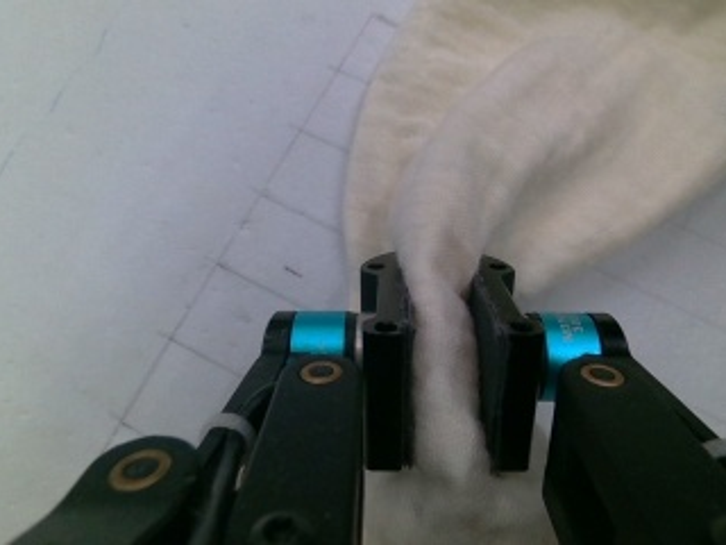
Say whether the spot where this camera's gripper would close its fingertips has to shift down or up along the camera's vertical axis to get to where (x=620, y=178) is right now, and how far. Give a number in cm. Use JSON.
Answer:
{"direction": "up", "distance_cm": 2.6}

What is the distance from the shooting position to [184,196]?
121mm

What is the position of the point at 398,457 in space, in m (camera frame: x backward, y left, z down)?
(-0.078, -0.006, 0.029)

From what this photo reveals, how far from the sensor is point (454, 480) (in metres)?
0.077

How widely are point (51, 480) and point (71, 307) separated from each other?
37 millimetres

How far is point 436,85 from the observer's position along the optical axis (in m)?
0.104

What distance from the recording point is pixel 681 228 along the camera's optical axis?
4.62 inches

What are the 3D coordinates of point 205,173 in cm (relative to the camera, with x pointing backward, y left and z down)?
(-12.3, 3.9, -2.4)

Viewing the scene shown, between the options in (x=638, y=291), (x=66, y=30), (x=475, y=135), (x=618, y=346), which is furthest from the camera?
(x=66, y=30)

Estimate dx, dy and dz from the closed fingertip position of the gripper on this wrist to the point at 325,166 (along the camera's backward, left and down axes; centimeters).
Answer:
(-0.9, 2.4, -3.4)

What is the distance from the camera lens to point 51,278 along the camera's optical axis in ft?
0.383

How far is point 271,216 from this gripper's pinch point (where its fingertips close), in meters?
0.043

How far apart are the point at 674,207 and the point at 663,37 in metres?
0.037

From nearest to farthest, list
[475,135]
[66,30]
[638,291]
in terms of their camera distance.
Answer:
[475,135]
[638,291]
[66,30]

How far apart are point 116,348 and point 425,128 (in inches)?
3.28

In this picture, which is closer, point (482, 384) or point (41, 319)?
point (482, 384)

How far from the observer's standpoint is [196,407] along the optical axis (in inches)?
4.29

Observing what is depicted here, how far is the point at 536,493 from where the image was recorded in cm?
7.9

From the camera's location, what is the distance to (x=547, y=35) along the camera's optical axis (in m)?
0.107

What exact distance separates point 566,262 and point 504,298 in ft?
0.072

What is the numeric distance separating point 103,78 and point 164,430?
0.090m

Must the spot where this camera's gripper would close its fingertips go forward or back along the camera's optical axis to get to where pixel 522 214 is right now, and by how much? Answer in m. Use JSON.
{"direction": "back", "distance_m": 0.020}

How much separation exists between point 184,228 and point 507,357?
0.083 m

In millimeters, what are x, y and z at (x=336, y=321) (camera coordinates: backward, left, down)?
(-81, 4, 8)

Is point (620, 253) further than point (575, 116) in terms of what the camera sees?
Yes

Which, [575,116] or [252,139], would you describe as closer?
[575,116]

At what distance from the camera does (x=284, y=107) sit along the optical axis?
12.7 centimetres
